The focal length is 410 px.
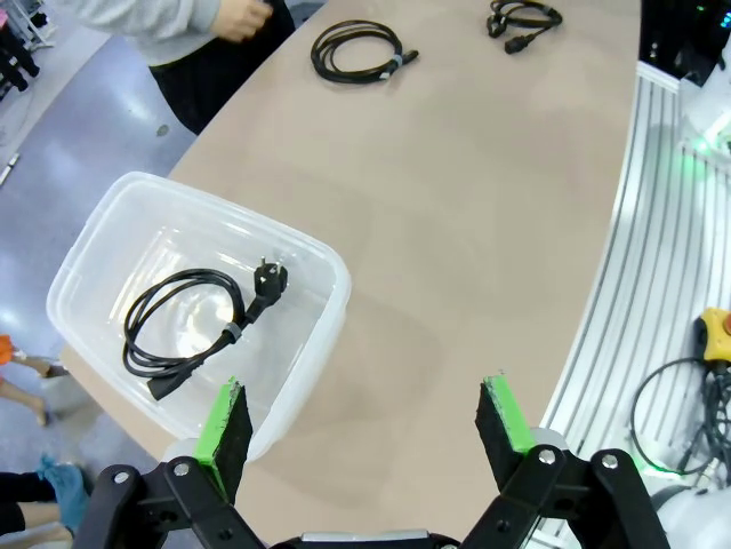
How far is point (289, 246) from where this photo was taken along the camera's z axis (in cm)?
38.3

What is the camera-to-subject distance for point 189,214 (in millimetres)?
449

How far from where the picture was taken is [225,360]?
45.3 centimetres

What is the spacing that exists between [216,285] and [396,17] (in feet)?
1.846

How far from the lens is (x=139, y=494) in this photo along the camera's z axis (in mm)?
83

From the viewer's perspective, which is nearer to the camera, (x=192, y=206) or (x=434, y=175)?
(x=192, y=206)

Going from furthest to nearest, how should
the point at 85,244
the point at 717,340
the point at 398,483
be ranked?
1. the point at 717,340
2. the point at 85,244
3. the point at 398,483

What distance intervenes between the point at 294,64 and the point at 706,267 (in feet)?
2.635

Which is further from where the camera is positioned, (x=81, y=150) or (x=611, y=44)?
(x=81, y=150)

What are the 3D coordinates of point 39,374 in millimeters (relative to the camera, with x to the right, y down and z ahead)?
(-1430, 403, 1398)

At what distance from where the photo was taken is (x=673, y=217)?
59.7cm

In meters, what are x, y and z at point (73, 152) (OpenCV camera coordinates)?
(-1.762, -0.791, 1.997)

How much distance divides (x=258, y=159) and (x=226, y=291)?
0.657ft

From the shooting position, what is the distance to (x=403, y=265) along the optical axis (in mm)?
470

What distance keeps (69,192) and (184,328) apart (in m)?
2.083

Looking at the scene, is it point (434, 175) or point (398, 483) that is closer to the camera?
point (398, 483)

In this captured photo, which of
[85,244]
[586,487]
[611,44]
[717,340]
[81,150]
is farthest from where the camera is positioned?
[81,150]

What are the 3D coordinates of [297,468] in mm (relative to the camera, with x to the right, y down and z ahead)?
(-70, 195, 404)

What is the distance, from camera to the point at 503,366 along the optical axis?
16.32 inches

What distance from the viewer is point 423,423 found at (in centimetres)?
40.5

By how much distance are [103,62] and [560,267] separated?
3278 millimetres

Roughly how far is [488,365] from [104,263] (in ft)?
1.543

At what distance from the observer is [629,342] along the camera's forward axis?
0.539m
